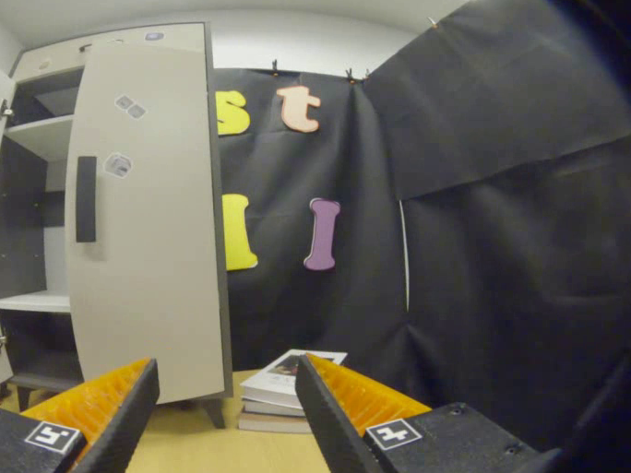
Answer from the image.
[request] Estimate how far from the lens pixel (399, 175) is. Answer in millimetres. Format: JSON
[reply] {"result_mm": 1164}
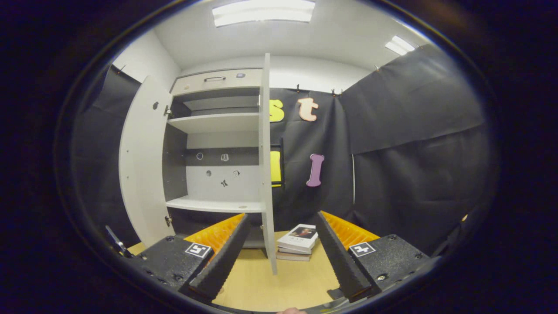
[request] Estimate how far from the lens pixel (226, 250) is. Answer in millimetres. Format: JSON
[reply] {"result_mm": 77}
